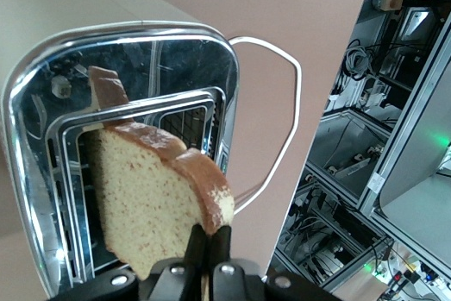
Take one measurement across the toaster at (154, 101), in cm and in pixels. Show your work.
Actual span ~ 15.1 cm
Edge pixels: (2, 143), (238, 78)
Apparent span = sqrt((238 - 2)**2 + (143 - 78)**2) = 245 px
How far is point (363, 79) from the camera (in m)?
2.103
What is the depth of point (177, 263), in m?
0.120
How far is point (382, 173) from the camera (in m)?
1.296
